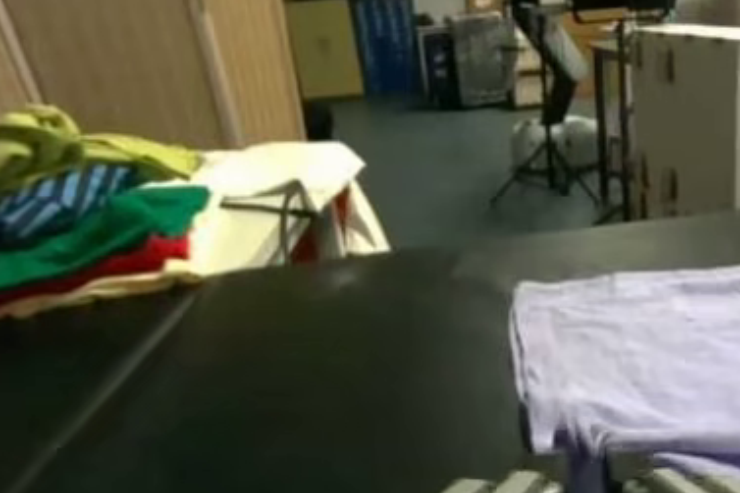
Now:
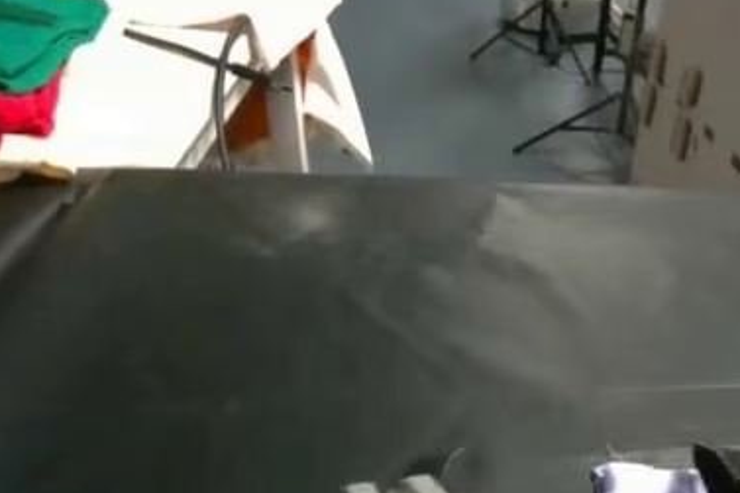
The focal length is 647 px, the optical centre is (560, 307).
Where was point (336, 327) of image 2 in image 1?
[364, 323]
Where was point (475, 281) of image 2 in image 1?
[448, 292]
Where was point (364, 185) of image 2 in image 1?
[380, 257]
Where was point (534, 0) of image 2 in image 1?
[539, 144]
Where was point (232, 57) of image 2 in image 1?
[291, 207]
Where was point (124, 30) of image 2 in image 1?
[220, 203]
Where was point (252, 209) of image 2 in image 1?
[311, 279]
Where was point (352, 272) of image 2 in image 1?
[373, 298]
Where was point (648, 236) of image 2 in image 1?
[564, 255]
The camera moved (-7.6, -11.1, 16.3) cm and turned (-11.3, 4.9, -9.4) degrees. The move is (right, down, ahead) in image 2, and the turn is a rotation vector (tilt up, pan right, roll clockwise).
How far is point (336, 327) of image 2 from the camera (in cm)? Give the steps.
In image 1: (364, 323)
Lens distortion: small
Corrected for the turn = (364, 323) rotated by (11.3, -4.9, 9.4) degrees = (308, 154)
Parallax in y = 154 − 327 = -173 px
Pixels from centre = 154 − 307 = -153 px
Depth = (focal length × move down − pixels from centre × move ahead) / parallax = (647 × (-11.1) − (-153) × 16.3) / (-173) = (-7181.7 − (-2493.9)) / (-173) = -4687.8 / (-173) = 27.1 cm
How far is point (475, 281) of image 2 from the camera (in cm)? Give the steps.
In image 1: (448, 292)
Lens distortion: small
Corrected for the turn = (448, 292) rotated by (11.3, -4.9, 9.4) degrees = (401, 137)
Parallax in y = 137 − 281 = -144 px
Pixels from centre = 137 − 307 = -170 px
Depth = (focal length × move down − pixels from centre × move ahead) / parallax = (647 × (-11.1) − (-170) × 16.3) / (-144) = (-7181.7 − (-2771)) / (-144) = -4410.7 / (-144) = 30.6 cm
